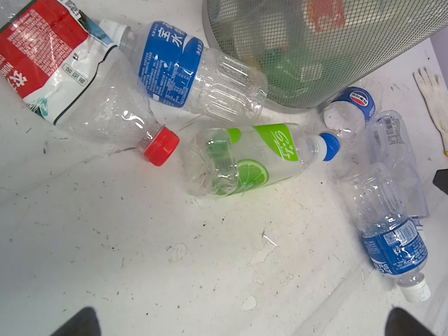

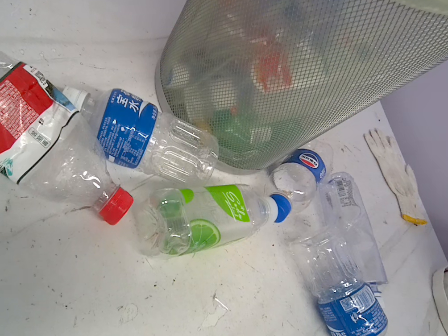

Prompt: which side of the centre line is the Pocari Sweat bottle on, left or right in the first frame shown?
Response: right

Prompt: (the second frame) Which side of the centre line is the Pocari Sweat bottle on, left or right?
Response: left

